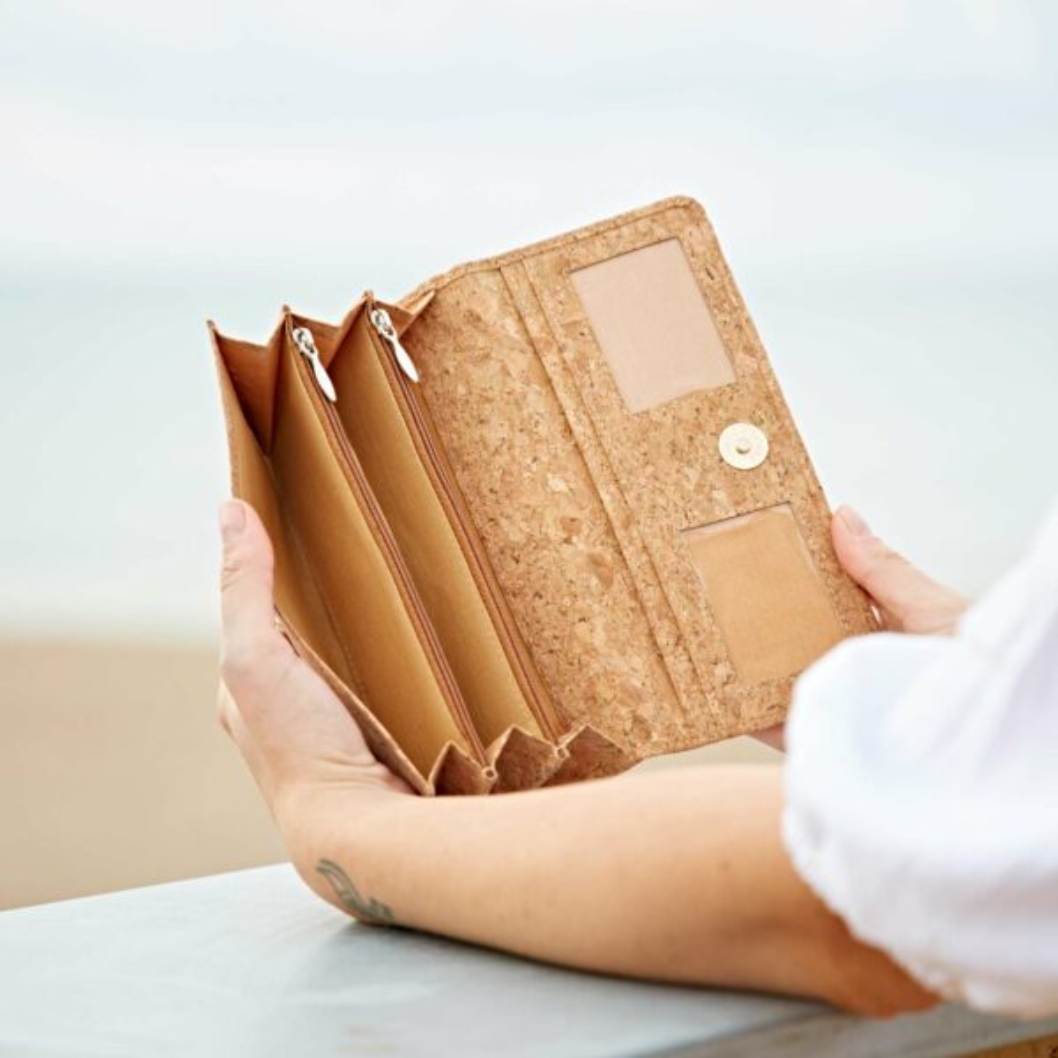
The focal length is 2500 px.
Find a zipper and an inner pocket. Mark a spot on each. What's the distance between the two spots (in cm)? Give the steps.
Zipper: pixel (461, 521), depth ≈ 87.5 cm
Inner pocket: pixel (358, 581), depth ≈ 86.6 cm
Gap in the image plane ≈ 4.1 cm
Depth gap = 87.5 - 86.6 = 0.9 cm
Straight-line distance = √(gap in the image plane² + depth gap²) = √(4.1² + 0.9²) = 4.2 cm
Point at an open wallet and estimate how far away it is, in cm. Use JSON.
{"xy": [543, 510], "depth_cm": 89.8}
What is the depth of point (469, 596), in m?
0.868
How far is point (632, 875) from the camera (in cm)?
64.7
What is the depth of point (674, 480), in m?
0.909
